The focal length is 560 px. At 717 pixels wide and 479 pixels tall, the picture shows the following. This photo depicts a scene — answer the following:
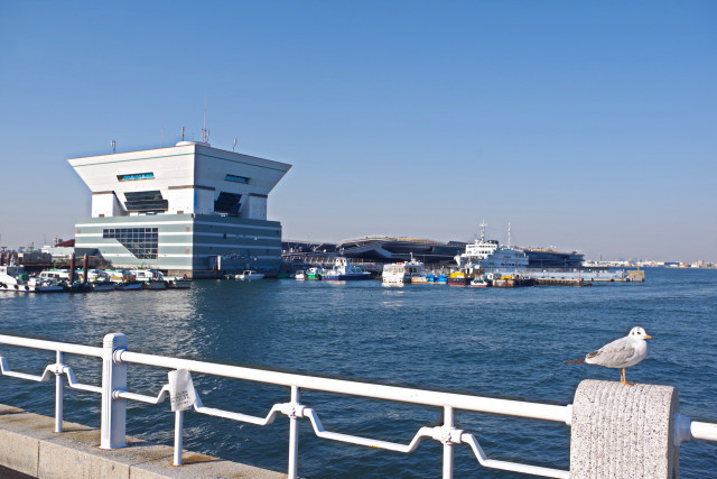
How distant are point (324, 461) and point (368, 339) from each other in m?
20.6

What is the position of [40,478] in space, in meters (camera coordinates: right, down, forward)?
(-3.05, 2.29, 5.39)

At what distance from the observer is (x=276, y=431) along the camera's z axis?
15.3 meters

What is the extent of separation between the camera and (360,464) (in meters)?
12.9

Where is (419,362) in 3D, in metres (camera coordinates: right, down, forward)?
(2.81, 5.67, 25.83)

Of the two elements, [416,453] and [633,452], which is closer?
[633,452]

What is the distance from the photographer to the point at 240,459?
13078 mm

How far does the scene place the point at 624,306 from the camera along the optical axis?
62125 millimetres

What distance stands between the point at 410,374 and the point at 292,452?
62.9 ft

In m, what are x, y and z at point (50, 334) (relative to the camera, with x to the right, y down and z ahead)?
(-18.13, 5.61, 33.06)

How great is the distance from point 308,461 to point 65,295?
59.8 meters

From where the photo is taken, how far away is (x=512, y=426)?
16172 millimetres

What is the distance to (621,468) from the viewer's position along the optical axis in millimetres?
3160

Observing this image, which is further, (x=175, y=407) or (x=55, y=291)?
(x=55, y=291)

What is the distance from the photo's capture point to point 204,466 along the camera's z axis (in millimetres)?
4953

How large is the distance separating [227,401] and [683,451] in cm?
1318

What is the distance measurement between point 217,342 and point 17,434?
26.6m

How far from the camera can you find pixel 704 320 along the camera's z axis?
47.6 m

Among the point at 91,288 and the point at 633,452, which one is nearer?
the point at 633,452

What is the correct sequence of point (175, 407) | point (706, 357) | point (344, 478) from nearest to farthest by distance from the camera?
point (175, 407) < point (344, 478) < point (706, 357)

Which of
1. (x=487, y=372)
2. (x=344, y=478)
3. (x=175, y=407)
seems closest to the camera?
(x=175, y=407)

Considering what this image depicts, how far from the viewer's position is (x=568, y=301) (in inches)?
2751

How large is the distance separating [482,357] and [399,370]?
19.5 ft
